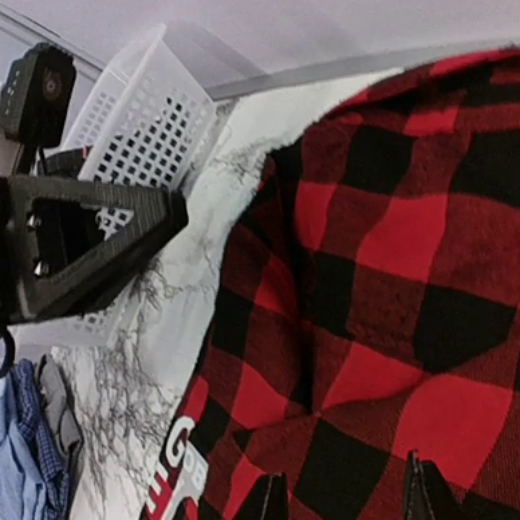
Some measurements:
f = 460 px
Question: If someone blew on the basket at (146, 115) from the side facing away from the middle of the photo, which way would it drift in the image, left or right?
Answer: right

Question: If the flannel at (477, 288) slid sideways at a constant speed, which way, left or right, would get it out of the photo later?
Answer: left

